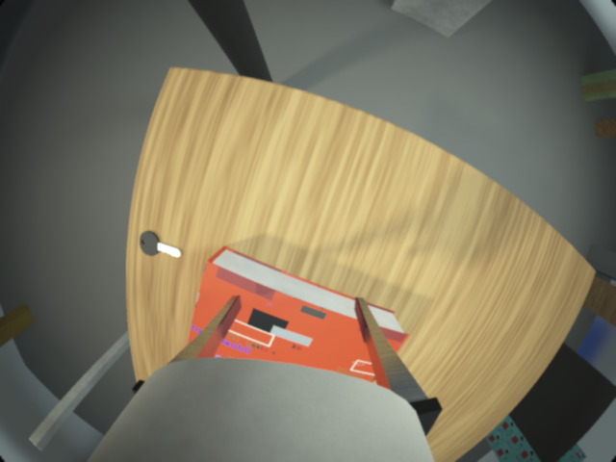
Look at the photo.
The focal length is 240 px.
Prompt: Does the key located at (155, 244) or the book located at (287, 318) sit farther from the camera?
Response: The key

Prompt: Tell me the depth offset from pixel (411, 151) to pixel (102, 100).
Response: About 28.7 in

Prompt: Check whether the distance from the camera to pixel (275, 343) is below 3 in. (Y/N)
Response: N

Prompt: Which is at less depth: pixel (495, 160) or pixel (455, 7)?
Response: Pixel (455, 7)

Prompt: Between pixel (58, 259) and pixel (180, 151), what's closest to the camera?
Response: Pixel (180, 151)

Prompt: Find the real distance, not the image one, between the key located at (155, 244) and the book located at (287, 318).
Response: About 4.9 in

